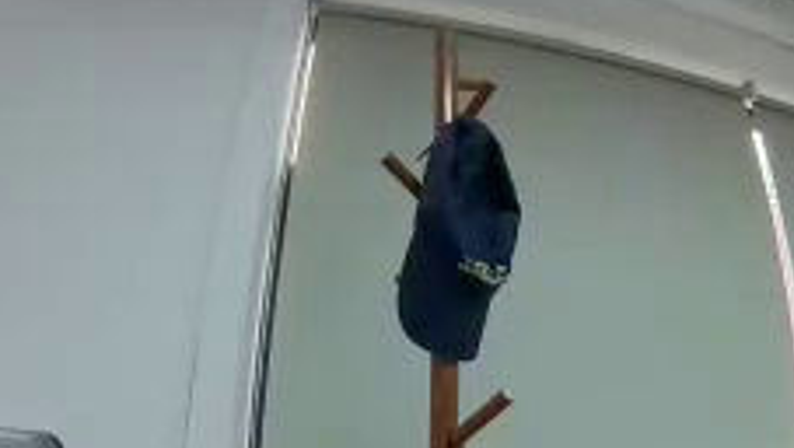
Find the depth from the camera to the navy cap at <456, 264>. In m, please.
Roughly 0.570 m from the viewpoint.
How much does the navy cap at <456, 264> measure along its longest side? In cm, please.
I'd put the navy cap at <456, 264> at 28.3 cm.
